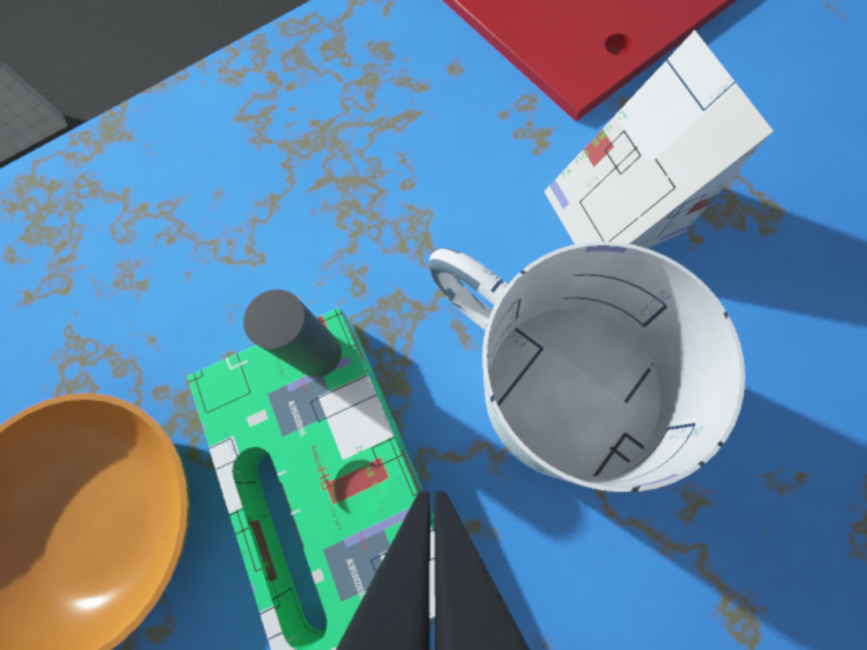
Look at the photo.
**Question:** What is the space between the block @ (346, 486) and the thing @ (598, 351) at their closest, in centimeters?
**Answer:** 4.2

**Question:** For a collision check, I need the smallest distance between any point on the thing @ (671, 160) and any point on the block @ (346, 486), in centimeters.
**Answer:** 12.5

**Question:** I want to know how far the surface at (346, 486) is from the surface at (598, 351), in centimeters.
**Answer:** 13.3

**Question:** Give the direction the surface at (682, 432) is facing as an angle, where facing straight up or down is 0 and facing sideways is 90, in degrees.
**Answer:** 88

